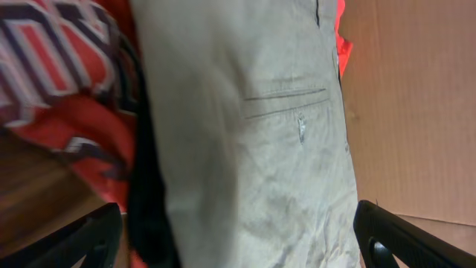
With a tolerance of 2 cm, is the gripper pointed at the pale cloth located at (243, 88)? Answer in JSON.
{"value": false}

